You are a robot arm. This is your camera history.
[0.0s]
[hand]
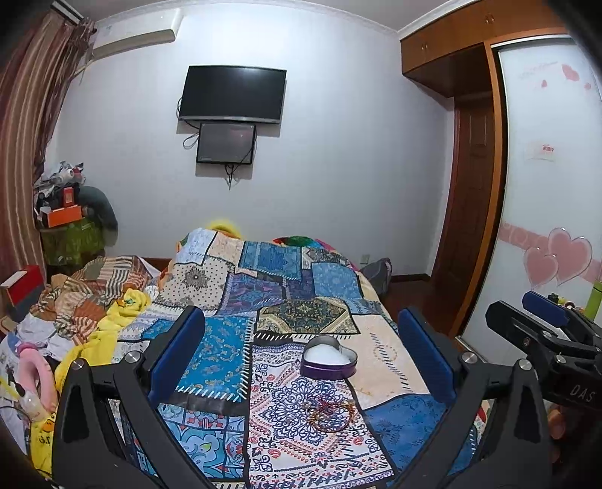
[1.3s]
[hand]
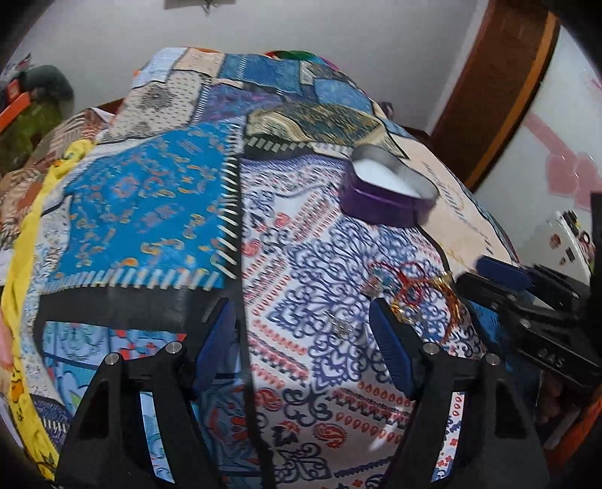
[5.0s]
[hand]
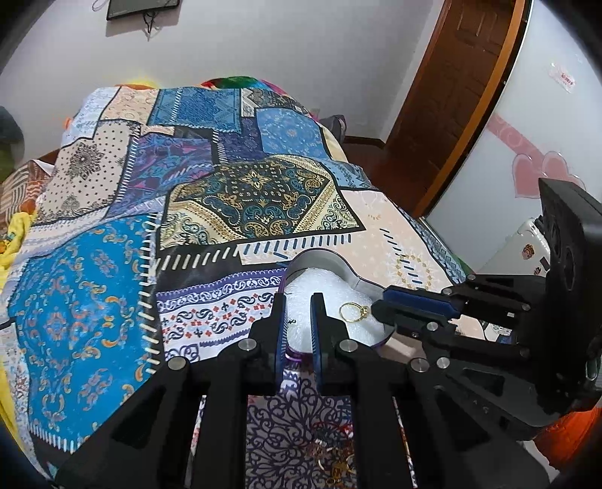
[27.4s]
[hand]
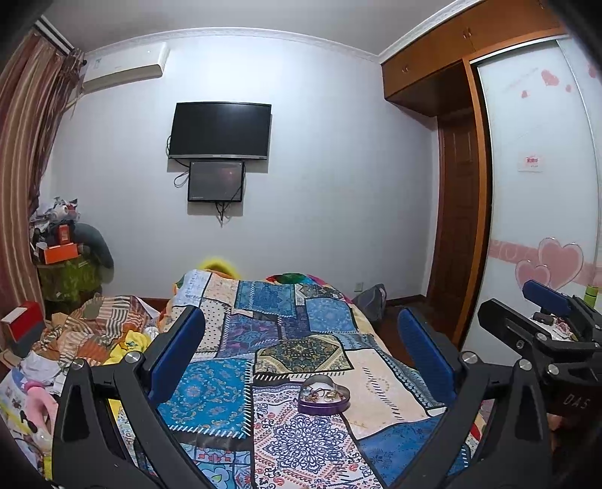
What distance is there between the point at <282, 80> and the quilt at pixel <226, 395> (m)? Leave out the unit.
1.99
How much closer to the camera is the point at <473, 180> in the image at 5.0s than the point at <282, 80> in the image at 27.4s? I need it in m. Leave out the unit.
0.64
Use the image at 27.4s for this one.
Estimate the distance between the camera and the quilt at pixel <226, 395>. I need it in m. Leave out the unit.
0.38
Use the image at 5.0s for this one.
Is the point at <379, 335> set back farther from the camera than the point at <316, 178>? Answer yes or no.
no
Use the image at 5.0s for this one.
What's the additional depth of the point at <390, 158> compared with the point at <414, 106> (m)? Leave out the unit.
0.40
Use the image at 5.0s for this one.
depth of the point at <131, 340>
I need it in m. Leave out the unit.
0.14
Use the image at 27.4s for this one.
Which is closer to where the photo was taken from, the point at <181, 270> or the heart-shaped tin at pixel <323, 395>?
heart-shaped tin at pixel <323, 395>
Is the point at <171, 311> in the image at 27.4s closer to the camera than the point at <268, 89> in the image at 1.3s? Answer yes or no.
no
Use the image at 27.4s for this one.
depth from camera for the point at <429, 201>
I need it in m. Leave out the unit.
2.11
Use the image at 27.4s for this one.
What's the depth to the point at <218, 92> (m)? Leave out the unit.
1.42
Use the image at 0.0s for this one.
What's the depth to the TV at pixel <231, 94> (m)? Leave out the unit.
1.30
